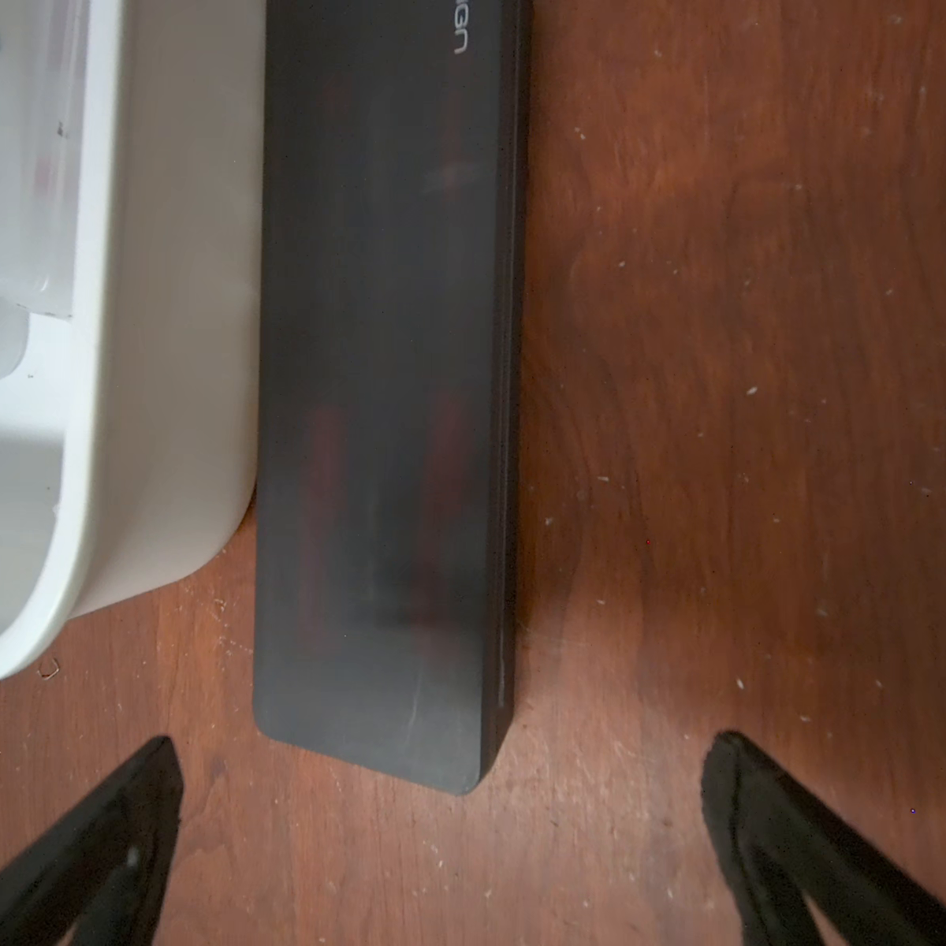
Q1. left or right of the gripper, the thin black pencil case @ 384,392?
A1. In this image, the thin black pencil case @ 384,392 sits on the gripper's left.

Q2. how far till the fingertips are even with the thin black pencil case @ 384,392
(Unit: centimetres)
A2. Projected onto the approach axis, the distance from the fingertips to the thin black pencil case @ 384,392 comes to 6.2 centimeters.

Q3. Do the fingers need to come up or go down in the wrist cam's view to aim at the thin black pencil case @ 384,392?
A3. In image space, the end effector points at the thin black pencil case @ 384,392 after moving up.

